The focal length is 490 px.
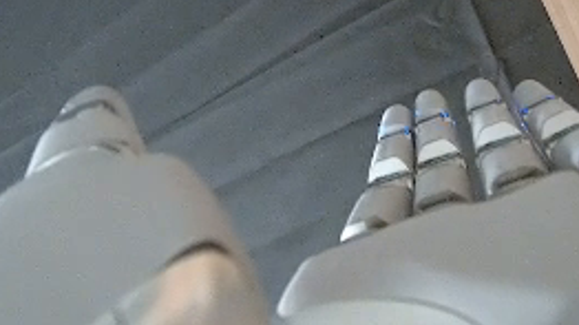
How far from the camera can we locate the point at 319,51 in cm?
60.6

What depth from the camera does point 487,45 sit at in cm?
52.7

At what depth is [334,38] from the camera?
59.7 centimetres

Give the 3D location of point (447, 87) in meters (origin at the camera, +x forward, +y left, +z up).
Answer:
(0.548, -0.186, 0.081)

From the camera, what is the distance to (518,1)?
1.672ft

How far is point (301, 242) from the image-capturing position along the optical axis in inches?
24.71

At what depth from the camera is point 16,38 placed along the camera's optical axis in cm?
78.8

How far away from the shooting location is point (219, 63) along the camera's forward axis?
65.9 cm

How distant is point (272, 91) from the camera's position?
632mm

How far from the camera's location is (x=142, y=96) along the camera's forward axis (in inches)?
27.77
